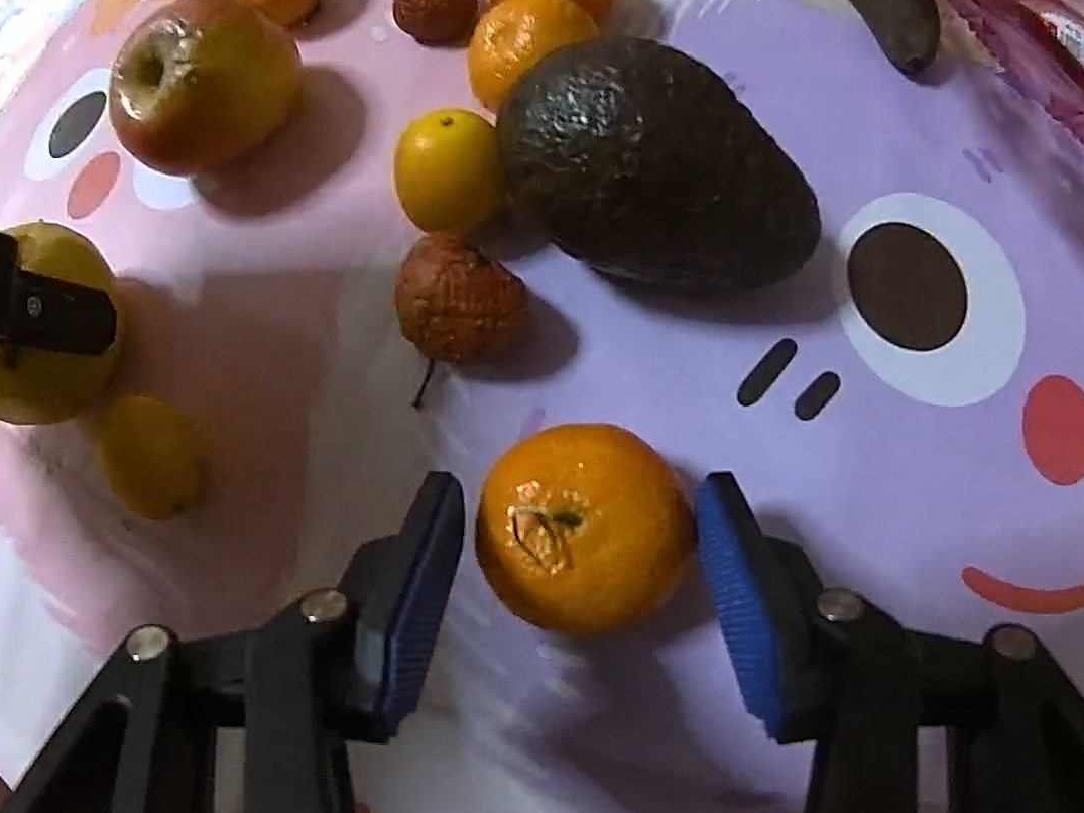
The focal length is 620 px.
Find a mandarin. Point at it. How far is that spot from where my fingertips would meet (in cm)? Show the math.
Where the fingertips would meet: at (584, 495), depth ≈ 12.9 cm
Mandarin: at (585, 526), depth ≈ 10.3 cm
Forward = object depth - fingertip depth = 10.3 - 12.9 = -2.6 cm
Right of the fingertips ≈ 0.0 cm
Down from the fingertips ≈ -0.2 cm
Straight-line distance = √(forward² + right² + down²) = √((-2.6)² + 0.0² + (-0.2)²) = 2.6 cm
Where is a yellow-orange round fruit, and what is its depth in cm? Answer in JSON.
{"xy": [449, 169], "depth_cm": 14.8}
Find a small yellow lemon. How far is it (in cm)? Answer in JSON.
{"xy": [154, 455], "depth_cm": 13.5}
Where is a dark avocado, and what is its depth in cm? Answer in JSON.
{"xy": [658, 167], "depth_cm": 12.9}
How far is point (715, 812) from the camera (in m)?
0.115
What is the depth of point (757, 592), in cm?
7.7
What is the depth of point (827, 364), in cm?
15.5
